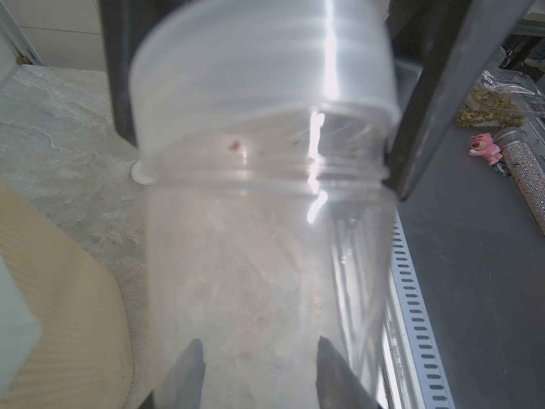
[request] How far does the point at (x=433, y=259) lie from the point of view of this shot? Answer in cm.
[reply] Close to 40.2 cm.
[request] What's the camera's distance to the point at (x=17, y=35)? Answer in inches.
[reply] I'd estimate 20.7 in.
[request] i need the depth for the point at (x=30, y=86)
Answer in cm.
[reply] Approximately 49.0 cm.
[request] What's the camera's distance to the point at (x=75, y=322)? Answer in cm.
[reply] Around 17.7 cm.
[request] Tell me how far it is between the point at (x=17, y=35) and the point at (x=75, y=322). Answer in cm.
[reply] approx 73.0 cm
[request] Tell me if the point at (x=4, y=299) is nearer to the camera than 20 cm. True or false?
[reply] True
